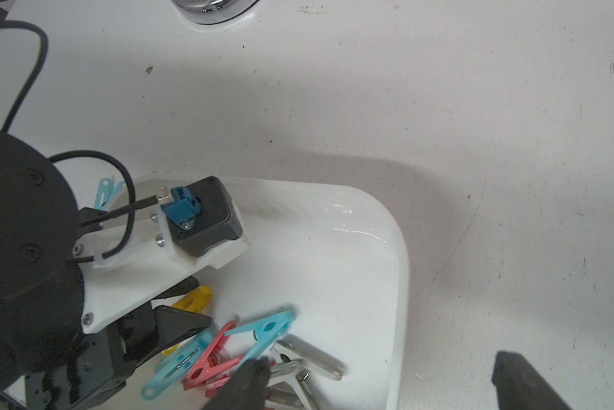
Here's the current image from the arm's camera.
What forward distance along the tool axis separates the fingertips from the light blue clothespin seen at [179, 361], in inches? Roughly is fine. 4 in.
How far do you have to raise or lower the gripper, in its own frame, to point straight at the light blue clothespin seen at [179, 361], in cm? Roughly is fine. 16 cm down.
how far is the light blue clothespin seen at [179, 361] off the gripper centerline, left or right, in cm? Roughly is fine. 14 cm left.
